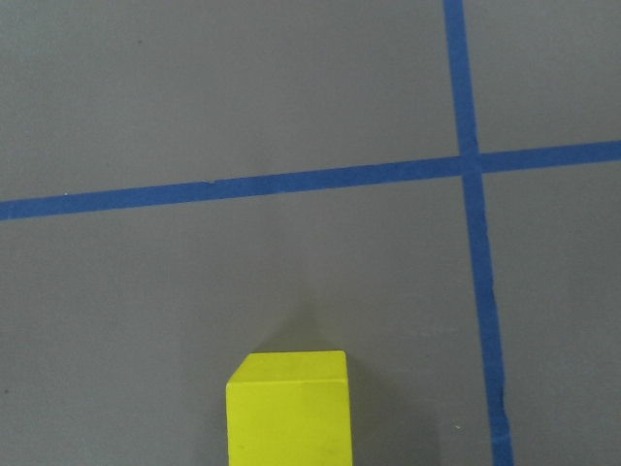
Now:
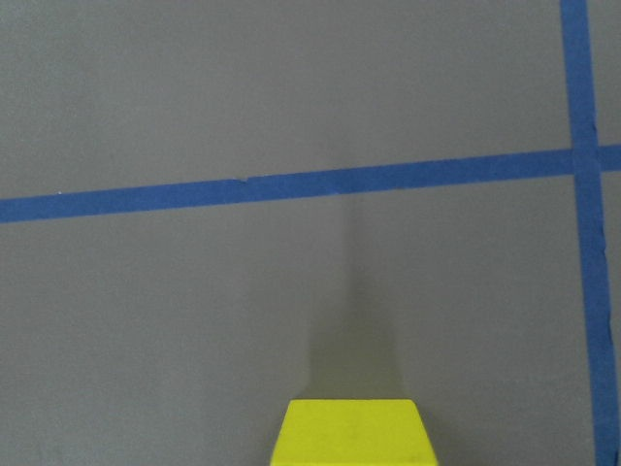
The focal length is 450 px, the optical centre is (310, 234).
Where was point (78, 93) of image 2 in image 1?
[80, 116]
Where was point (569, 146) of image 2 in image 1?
[457, 154]
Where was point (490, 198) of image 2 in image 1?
[400, 194]
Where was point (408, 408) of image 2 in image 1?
[339, 354]
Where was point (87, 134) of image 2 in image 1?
[88, 148]
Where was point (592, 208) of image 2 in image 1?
[476, 200]
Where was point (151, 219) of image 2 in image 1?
[139, 214]
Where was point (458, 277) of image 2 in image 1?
[377, 254]
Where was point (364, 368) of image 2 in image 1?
[306, 327]
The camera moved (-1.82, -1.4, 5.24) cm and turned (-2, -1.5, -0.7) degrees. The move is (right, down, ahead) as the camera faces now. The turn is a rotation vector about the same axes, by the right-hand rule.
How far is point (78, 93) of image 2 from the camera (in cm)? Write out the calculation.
Same point in image 1: (80, 116)
Lens distortion: small
Without the rotation = (80, 116) rotated by (2, 1.5, 0.7) degrees = (94, 98)
Parallax in x = 94 - 78 = 16 px
Pixels from centre = 94 - 310 = -216 px
Depth = (focal length * move right - pixels from centre * move ahead) / parallax = (450 * (-1.82) - (-216) * 5.24) / 16 = (-819 - (-1131.84)) / 16 = 312.84 / 16 = 19.6 cm
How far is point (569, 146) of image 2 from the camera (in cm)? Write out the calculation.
Same point in image 1: (457, 154)
Lens distortion: small
Without the rotation = (457, 154) rotated by (2, 1.5, 0.7) degrees = (472, 139)
Parallax in x = 472 - 569 = -97 px
Pixels from centre = 472 - 310 = 162 px
Depth = (focal length * move right - pixels from centre * move ahead) / parallax = (450 * (-1.82) - 162 * 5.24) / (-97) = (-819 - 848.88) / (-97) = -1667.88 / (-97) = 17.2 cm
